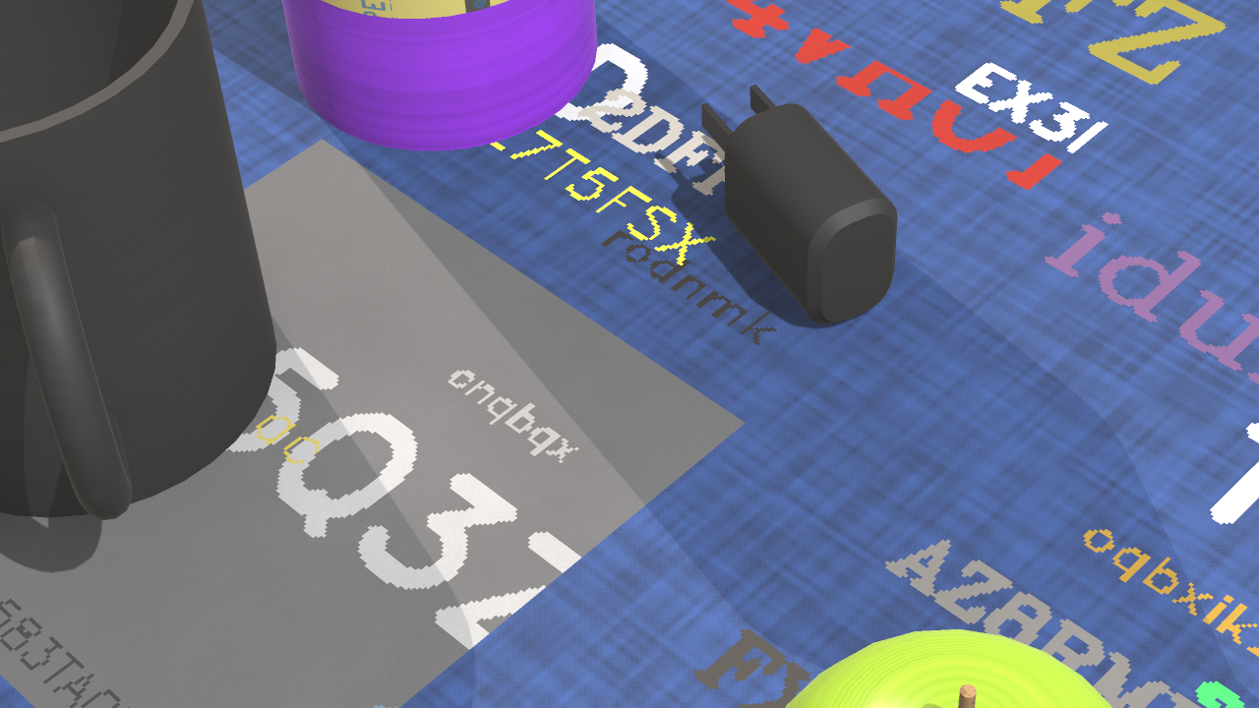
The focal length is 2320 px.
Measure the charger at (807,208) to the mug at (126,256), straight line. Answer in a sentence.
It's about 143 millimeters.
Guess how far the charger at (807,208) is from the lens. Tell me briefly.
491 millimeters from the camera.
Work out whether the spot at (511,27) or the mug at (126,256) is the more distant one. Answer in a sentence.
The spot at (511,27) is further away.
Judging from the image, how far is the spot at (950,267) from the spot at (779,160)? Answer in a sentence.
It's about 51 millimeters.
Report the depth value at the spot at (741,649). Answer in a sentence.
It's about 451 millimeters away.
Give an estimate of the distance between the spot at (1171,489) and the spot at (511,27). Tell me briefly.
About 183 millimeters, straight-line.
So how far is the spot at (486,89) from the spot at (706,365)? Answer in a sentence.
It's about 92 millimeters.
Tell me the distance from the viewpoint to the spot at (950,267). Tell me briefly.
Around 521 millimeters.
